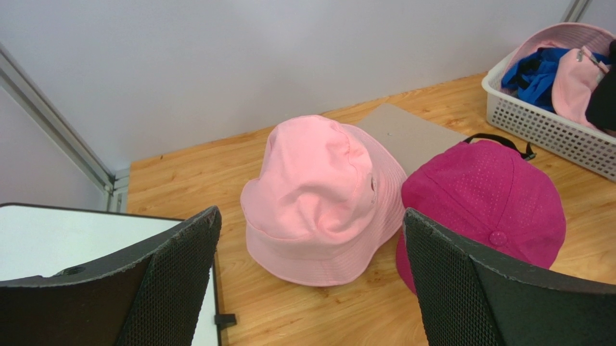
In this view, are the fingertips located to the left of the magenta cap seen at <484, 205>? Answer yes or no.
yes
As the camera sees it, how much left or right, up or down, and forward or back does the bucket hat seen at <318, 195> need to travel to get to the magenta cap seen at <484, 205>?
6.6 in to the right; 0.4 in down; 1.2 in back
